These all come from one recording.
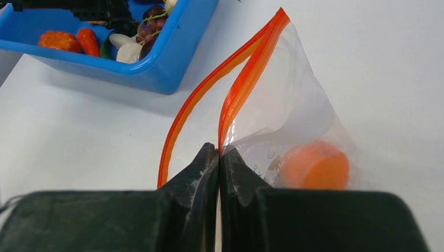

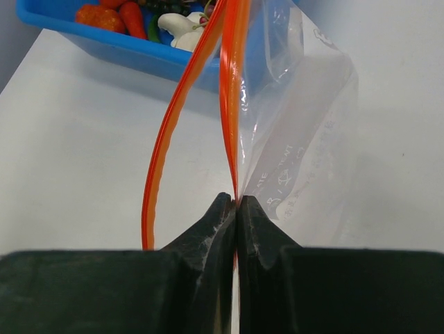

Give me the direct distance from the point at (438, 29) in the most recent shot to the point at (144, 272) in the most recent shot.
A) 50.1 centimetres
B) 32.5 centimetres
A
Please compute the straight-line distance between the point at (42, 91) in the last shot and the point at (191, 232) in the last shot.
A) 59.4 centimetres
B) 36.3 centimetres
A
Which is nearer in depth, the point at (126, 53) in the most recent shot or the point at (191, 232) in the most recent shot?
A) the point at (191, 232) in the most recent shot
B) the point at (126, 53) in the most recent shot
A
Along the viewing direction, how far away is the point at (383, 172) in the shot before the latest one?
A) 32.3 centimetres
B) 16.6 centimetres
A
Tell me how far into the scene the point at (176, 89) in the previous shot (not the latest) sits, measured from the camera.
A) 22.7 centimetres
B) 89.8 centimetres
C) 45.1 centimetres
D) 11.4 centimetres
C
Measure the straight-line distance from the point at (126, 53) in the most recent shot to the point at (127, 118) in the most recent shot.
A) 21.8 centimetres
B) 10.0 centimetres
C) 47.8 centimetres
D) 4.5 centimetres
B
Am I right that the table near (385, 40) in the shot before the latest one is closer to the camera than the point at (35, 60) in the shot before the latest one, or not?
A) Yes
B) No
A
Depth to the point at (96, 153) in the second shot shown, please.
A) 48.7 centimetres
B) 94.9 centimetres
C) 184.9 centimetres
A
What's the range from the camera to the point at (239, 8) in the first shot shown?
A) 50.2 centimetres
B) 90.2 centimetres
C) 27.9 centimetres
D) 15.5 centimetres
A
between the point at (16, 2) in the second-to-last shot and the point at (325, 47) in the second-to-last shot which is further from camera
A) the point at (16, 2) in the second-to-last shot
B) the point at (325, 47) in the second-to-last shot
B
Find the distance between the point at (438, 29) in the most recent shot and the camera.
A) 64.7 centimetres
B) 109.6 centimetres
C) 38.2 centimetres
C
